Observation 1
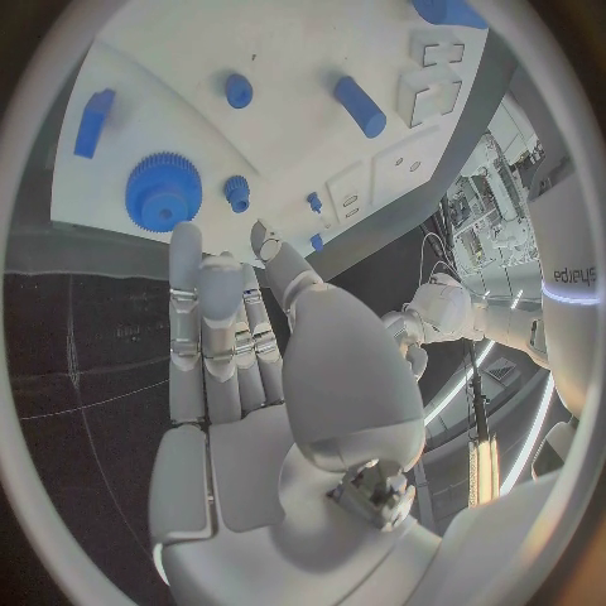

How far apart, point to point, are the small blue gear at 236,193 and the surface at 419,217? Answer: 63 centimeters
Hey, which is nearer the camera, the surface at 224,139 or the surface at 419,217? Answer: the surface at 224,139
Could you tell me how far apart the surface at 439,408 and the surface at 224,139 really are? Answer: 275 centimeters
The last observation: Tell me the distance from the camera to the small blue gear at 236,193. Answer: 13 centimeters
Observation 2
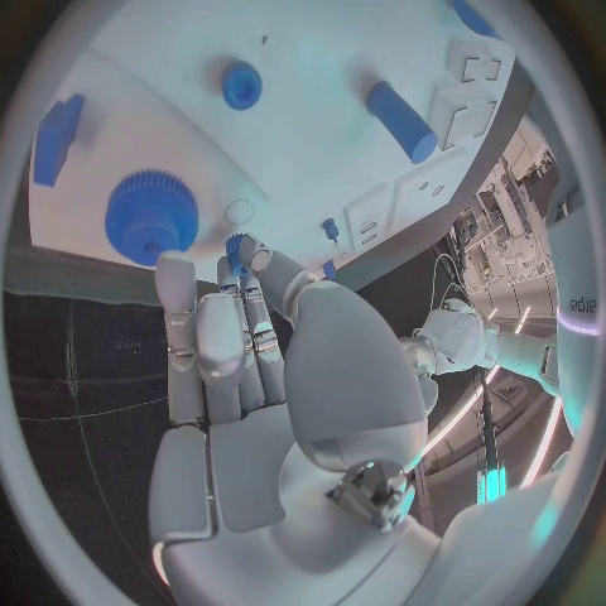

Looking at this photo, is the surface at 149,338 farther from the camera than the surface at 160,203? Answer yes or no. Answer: yes
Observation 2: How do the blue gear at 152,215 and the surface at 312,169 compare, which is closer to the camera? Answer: the blue gear at 152,215
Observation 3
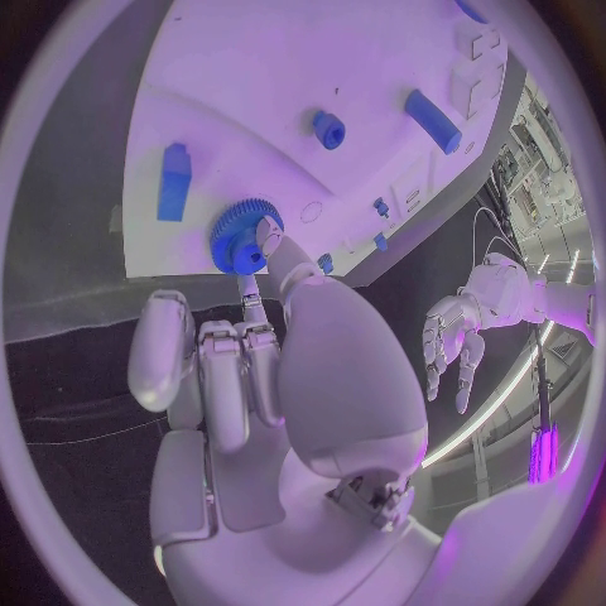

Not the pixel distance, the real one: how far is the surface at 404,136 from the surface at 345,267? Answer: 25 centimeters
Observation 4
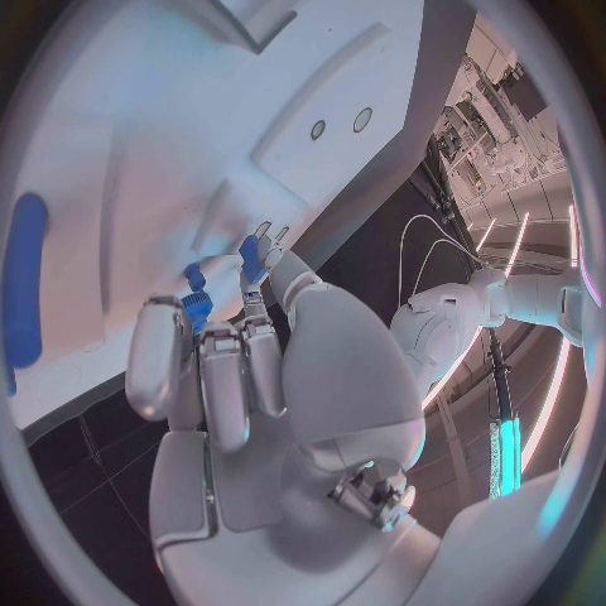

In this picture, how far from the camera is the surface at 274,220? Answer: 15 centimeters
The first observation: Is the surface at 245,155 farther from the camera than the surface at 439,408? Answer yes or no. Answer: no
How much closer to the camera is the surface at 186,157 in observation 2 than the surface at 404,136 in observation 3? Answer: 3 centimeters
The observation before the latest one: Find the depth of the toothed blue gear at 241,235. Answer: 11 centimeters
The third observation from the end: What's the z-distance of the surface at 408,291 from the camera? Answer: 69 centimeters
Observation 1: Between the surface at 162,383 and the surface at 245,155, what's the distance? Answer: 69 centimeters
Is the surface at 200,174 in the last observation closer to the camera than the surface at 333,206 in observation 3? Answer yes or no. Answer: yes
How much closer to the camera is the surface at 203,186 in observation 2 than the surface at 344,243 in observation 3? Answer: 16 centimeters
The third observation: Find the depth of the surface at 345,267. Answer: 34 centimeters
